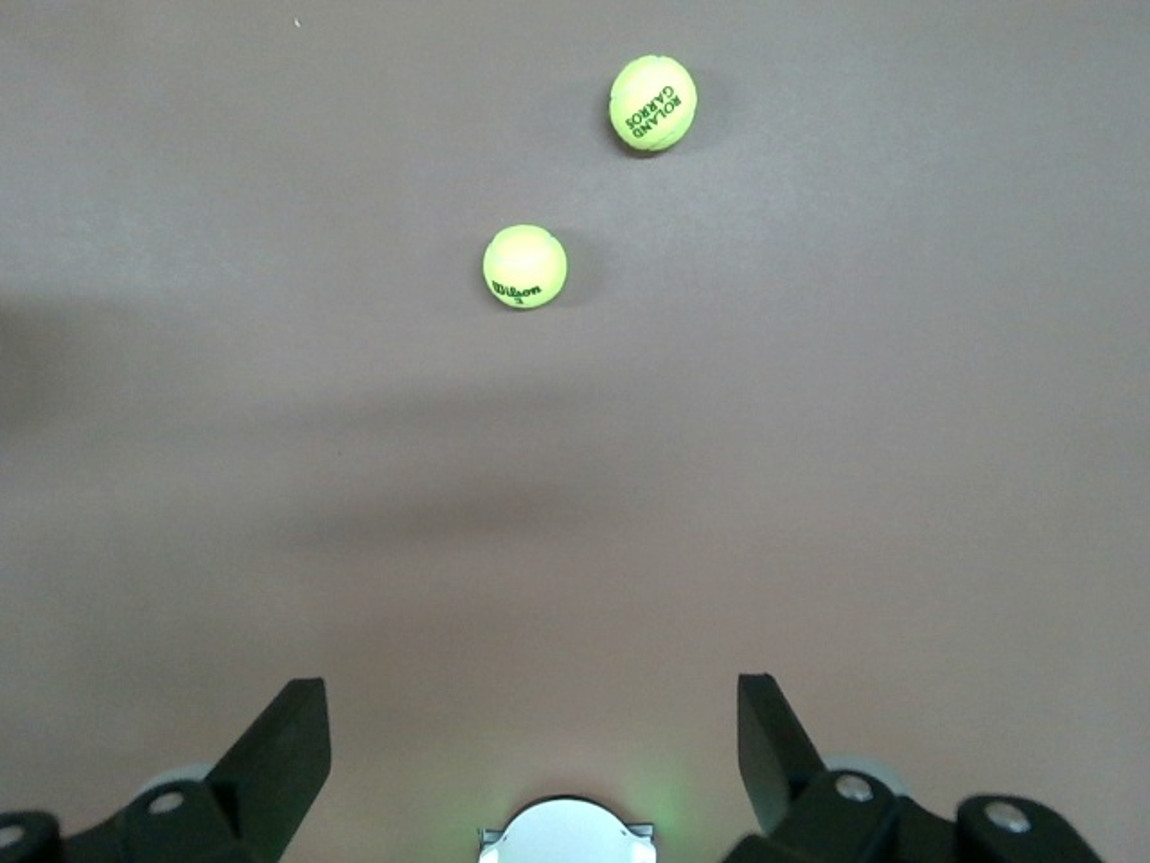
grip width for the tennis ball located at (653, 90) (m) ... 0.07
